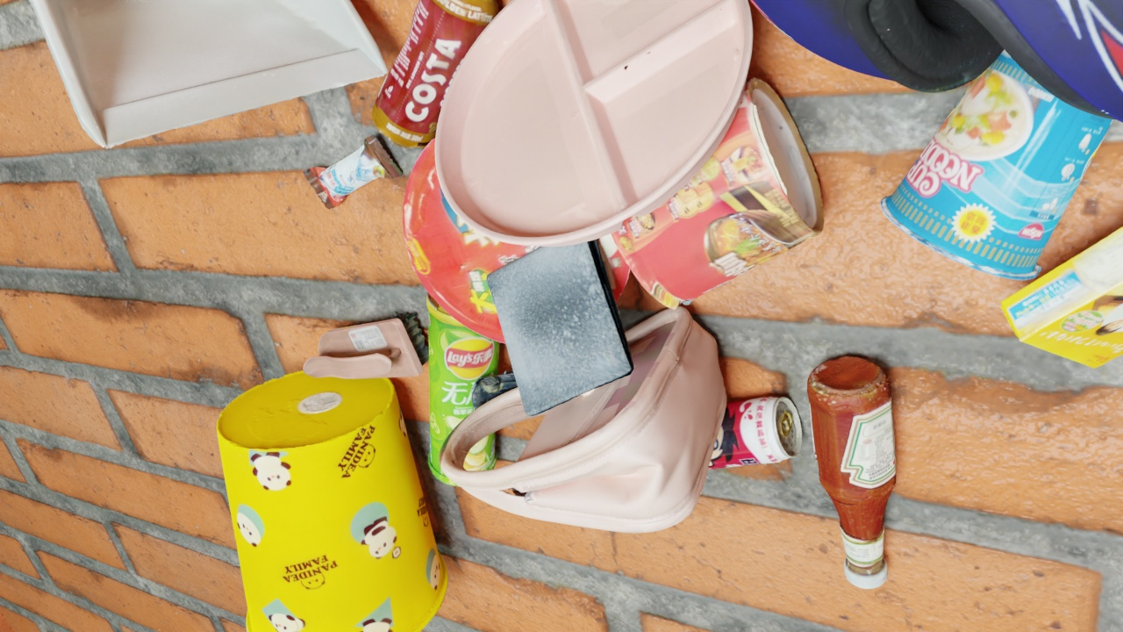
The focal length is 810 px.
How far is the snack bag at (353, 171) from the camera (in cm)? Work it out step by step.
Edge pixels: (316, 192), (390, 152)
Real size ≈ 8.0 cm
Size in pixels = √((390 − 316)² + (192 − 152)²) = 84 px
Depth = focal length × real size / size in pixels = 810 × 8.0 / 84 = 77.1 cm
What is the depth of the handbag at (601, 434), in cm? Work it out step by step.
Edge pixels: (447, 478), (715, 338)
Real size ≈ 24.2 cm
Size in pixels = √((715 − 447)² + (478 − 338)²) = 302 px
Depth = focal length × real size / size in pixels = 810 × 24.2 / 302 = 64.9 cm
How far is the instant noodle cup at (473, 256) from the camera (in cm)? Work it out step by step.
Edge pixels: (407, 182), (620, 295)
Real size ≈ 19.6 cm
Size in pixels = √((620 − 407)² + (295 − 182)²) = 241 px
Depth = focal length × real size / size in pixels = 810 × 19.6 / 241 = 65.9 cm
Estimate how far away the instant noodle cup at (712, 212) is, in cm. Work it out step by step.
Edge pixels: (801, 135), (655, 299)
Real size ≈ 14.7 cm
Size in pixels = √((801 − 655)² + (299 − 135)²) = 220 px
Depth = focal length × real size / size in pixels = 810 × 14.7 / 220 = 54.1 cm
